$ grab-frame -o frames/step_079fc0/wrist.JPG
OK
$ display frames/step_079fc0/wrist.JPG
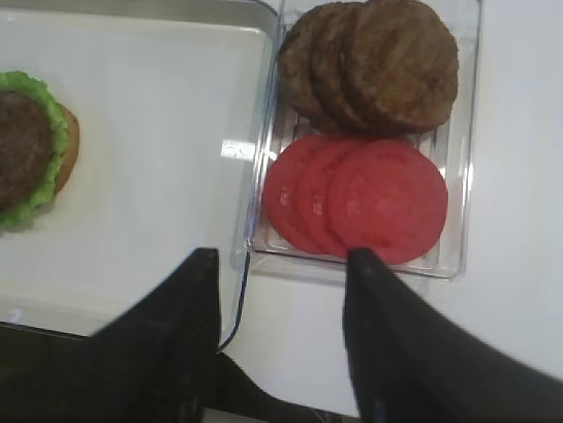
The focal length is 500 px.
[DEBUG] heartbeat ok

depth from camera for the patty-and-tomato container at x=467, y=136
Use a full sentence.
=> Looking through the camera, the patty-and-tomato container at x=467, y=136 is about 0.347 meters away.
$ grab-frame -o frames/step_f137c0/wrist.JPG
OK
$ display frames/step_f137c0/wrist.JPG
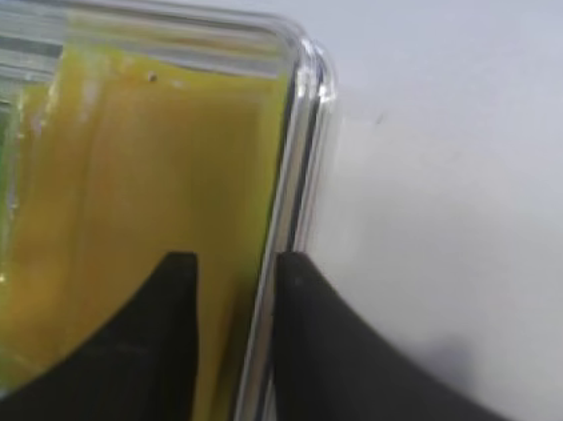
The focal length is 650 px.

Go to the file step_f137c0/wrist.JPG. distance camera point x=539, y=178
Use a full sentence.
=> From the look of it, point x=539, y=178 is 0.173 meters from the camera.
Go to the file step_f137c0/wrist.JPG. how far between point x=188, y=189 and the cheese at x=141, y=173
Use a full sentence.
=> The segment joining point x=188, y=189 and the cheese at x=141, y=173 has a length of 0.014 meters.
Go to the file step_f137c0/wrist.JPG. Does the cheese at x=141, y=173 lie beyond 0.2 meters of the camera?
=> No.
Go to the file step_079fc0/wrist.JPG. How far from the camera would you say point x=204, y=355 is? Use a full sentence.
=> Looking through the camera, point x=204, y=355 is about 0.105 meters away.
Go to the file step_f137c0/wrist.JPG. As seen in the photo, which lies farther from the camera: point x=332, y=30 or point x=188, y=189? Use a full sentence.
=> Comparing point x=332, y=30 with point x=188, y=189, the object at greater depth is point x=332, y=30.
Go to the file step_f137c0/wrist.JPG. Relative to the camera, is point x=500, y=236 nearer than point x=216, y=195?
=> No.
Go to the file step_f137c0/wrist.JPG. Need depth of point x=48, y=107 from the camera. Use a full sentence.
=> In camera coordinates, point x=48, y=107 has a depth of 0.167 meters.
